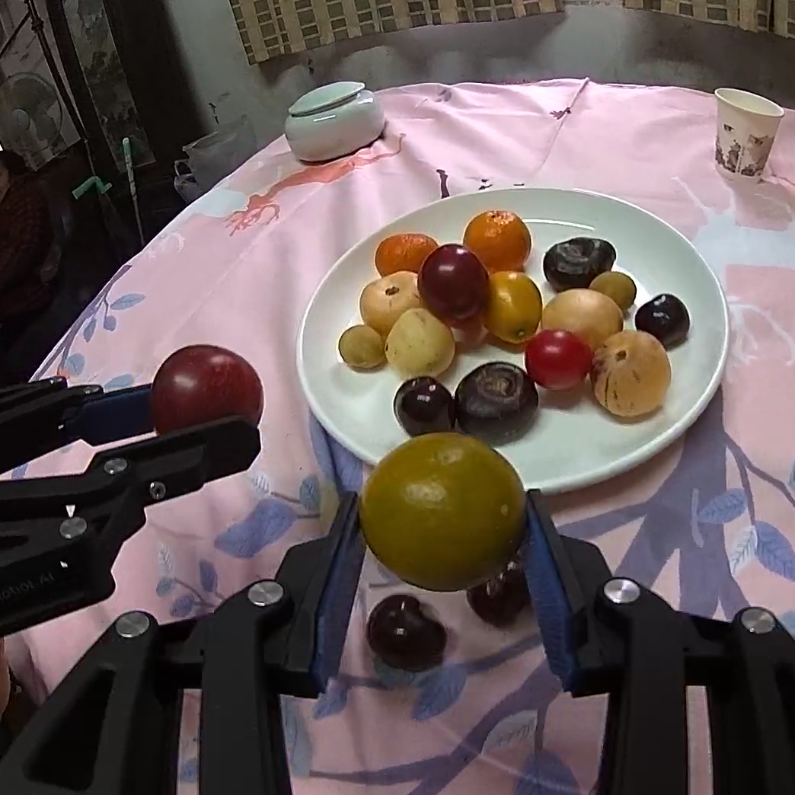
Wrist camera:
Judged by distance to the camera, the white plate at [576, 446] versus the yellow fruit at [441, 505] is farther.
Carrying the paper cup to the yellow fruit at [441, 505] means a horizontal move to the left in the frame.
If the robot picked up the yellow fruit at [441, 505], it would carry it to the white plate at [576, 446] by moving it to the right in the frame.
